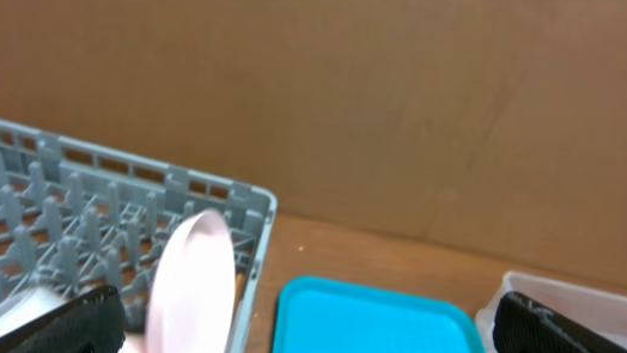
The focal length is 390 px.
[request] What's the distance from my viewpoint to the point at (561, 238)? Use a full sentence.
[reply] The point at (561, 238) appears at a camera distance of 28.4 in.
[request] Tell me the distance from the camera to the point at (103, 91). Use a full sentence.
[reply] From the lens, the point at (103, 91) is about 23.0 in away.
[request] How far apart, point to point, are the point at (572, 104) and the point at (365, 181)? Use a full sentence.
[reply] The direct distance between the point at (572, 104) and the point at (365, 181) works out to 12.9 in.
